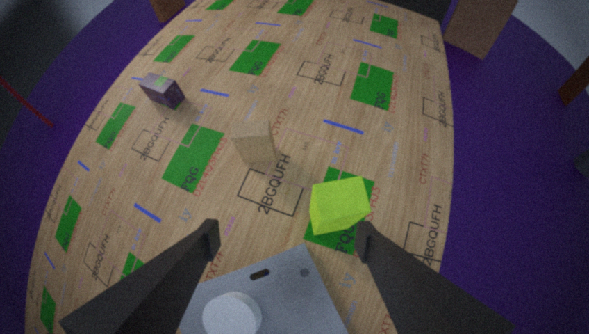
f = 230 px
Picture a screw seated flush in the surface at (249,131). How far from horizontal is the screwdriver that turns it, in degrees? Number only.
90

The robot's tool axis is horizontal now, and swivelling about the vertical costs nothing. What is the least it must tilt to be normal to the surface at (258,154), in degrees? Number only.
0

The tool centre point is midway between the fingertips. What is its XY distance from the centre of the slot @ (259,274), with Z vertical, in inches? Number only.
1.9

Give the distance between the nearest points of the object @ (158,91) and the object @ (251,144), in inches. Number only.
5.9

